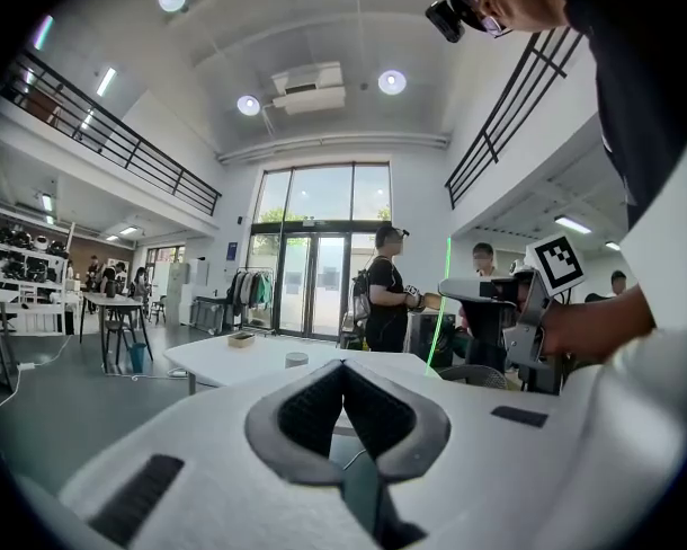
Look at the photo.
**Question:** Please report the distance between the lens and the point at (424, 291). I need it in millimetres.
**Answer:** 3388 mm

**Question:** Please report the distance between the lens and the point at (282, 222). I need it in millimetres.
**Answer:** 4120 mm

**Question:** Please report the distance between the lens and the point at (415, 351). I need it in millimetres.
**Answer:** 2586 mm

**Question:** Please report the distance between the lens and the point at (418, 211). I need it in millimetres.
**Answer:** 3598 mm

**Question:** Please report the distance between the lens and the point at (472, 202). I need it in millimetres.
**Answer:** 2414 mm

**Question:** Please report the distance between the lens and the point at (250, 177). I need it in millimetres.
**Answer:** 4186 mm

